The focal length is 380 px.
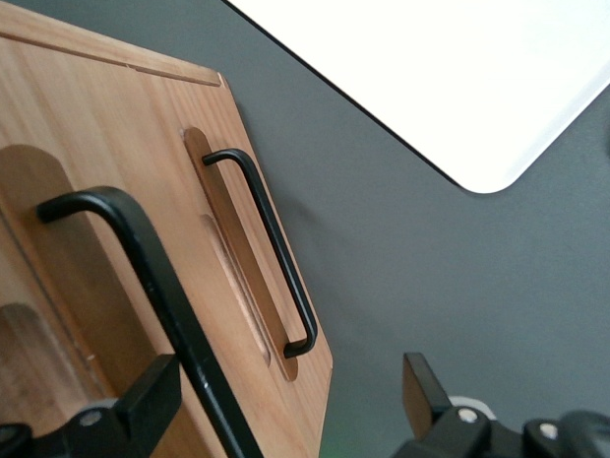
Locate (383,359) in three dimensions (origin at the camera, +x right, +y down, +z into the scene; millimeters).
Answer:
(92, 152, 441)

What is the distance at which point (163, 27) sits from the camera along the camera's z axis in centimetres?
37.8

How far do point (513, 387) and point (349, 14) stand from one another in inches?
16.91

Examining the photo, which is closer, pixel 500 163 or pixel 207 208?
pixel 207 208

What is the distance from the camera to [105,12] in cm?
38.4

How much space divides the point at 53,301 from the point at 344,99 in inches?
12.13

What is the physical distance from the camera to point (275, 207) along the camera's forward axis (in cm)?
41.3

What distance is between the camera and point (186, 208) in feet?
0.772

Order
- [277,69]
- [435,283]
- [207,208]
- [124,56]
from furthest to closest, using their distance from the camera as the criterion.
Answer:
[435,283], [277,69], [207,208], [124,56]

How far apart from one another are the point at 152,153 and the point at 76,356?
12.3cm

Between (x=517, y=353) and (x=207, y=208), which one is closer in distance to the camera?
(x=207, y=208)

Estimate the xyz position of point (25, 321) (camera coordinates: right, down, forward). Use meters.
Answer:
(-0.090, 0.030, 0.122)

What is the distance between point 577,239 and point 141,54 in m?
0.409

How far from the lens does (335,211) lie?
15.76 inches

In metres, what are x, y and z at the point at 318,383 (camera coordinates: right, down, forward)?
(0.013, 0.149, 0.364)

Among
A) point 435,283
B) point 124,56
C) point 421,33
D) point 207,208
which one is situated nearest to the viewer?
point 124,56

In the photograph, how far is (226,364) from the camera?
222 mm

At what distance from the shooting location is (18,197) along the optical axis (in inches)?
5.05

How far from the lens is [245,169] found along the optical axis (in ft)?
0.886

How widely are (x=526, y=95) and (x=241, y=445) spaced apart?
0.356m

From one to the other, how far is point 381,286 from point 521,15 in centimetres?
28.3

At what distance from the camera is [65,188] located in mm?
148
